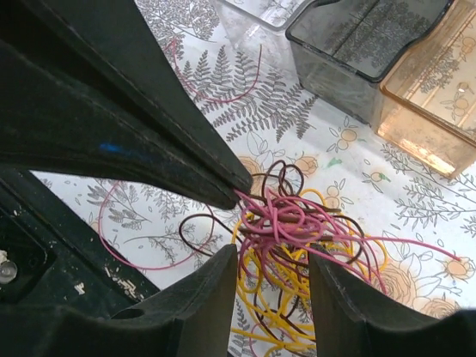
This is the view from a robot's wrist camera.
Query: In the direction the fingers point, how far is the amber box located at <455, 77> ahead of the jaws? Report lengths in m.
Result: 0.185m
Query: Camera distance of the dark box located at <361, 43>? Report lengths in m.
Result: 0.303m
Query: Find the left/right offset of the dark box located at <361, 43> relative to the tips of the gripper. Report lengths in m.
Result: right: 0.078m
